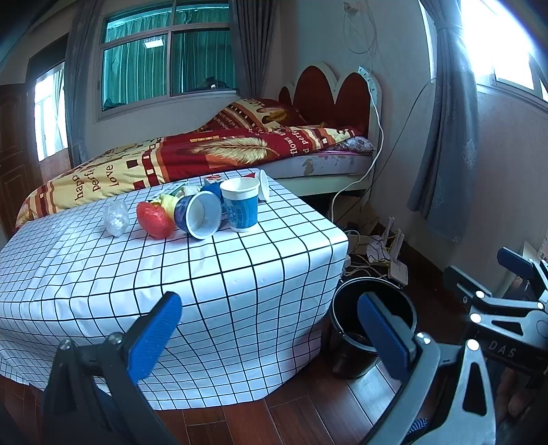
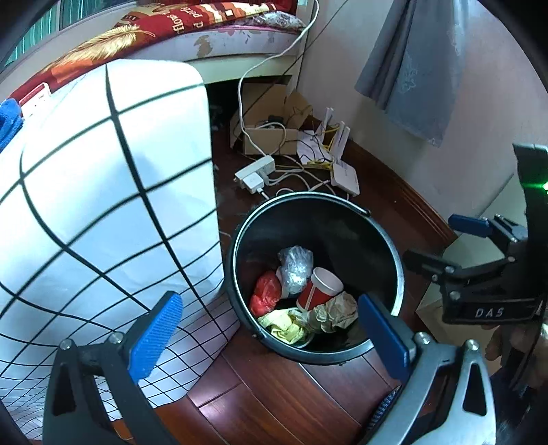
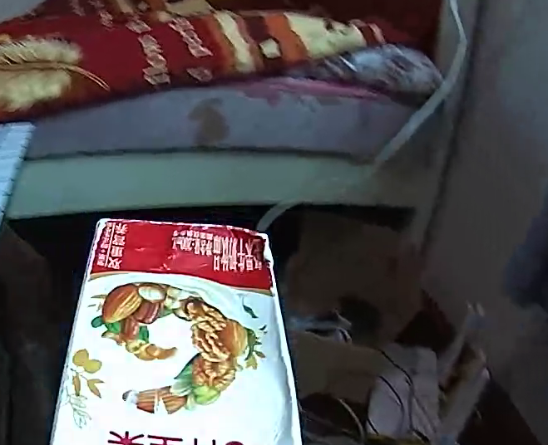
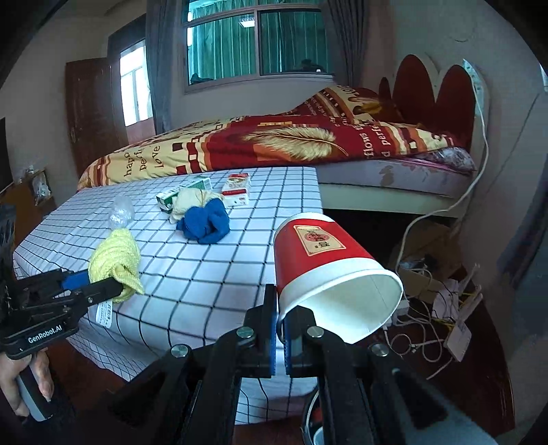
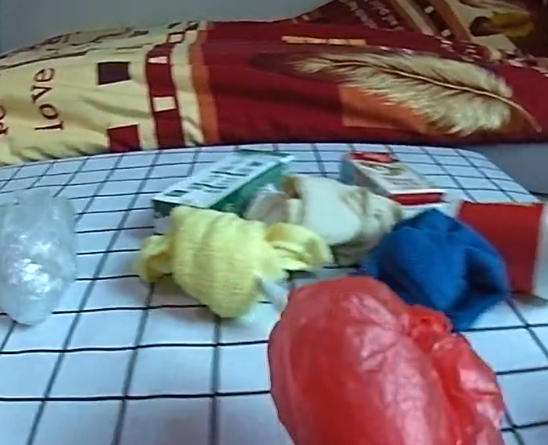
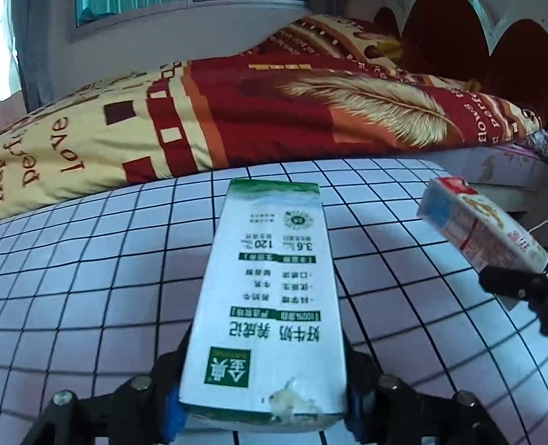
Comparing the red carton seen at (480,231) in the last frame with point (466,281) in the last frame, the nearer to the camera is the red carton seen at (480,231) in the last frame.
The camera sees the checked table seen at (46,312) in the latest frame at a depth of seventeen centimetres.
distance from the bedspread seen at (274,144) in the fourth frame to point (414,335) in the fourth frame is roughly eighty centimetres
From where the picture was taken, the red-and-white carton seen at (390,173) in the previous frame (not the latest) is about forty-one centimetres away.
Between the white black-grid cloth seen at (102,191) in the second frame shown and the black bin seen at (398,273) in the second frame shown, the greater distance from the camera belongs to the black bin.
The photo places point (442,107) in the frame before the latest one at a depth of sixty-three centimetres.
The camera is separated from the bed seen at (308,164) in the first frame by ninety-one centimetres.
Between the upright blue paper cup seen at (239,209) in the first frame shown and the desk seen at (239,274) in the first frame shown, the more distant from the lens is the upright blue paper cup.
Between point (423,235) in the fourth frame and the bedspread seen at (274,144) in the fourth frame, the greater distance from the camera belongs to point (423,235) in the fourth frame.
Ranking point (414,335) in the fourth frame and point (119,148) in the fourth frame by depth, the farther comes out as point (119,148) in the fourth frame.
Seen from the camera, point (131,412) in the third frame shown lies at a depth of nine centimetres.
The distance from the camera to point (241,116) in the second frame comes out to fifty-six centimetres.
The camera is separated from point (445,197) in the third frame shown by ninety-nine centimetres.
